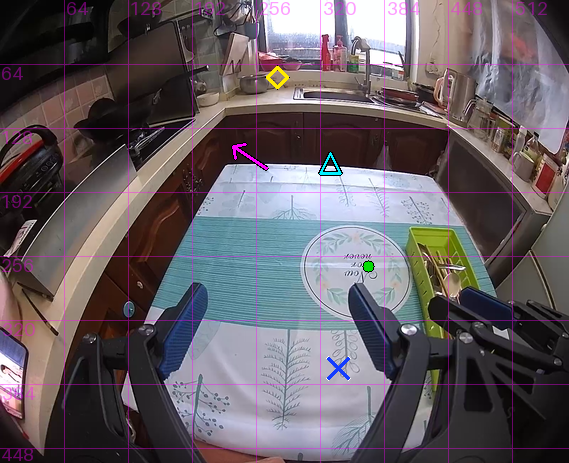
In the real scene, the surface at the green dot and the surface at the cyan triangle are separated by 738 millimeters, point to point.
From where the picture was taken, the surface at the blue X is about 236 millimeters away.
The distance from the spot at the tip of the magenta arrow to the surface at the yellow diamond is 624 millimeters.
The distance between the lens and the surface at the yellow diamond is 1164 millimeters.
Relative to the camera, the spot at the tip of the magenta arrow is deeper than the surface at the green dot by 616 millimeters.
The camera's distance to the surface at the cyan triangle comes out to 994 millimeters.
